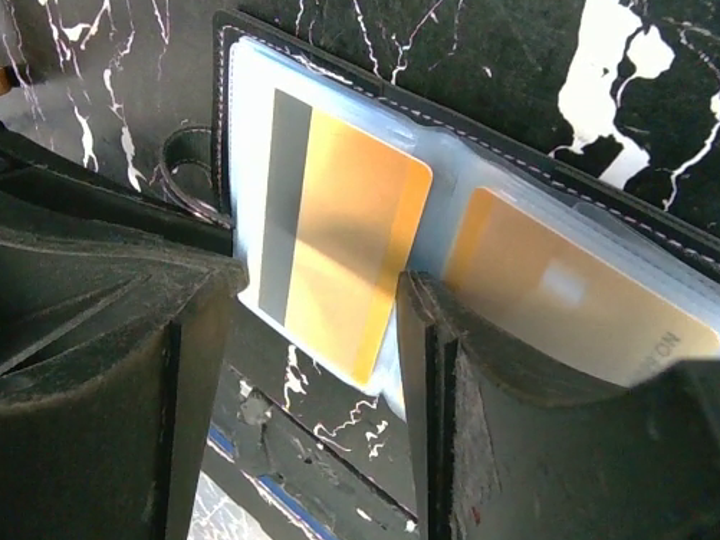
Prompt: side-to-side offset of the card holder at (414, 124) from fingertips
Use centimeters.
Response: right 2.5

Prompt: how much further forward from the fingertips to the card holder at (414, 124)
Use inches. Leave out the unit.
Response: 0.6

